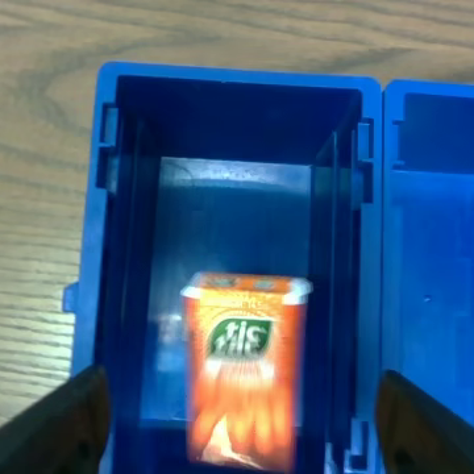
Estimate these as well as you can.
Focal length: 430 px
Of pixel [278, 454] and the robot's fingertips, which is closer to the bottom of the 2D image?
Pixel [278, 454]
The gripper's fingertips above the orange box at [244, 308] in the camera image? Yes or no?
No
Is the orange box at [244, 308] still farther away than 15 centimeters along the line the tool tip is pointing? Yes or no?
No
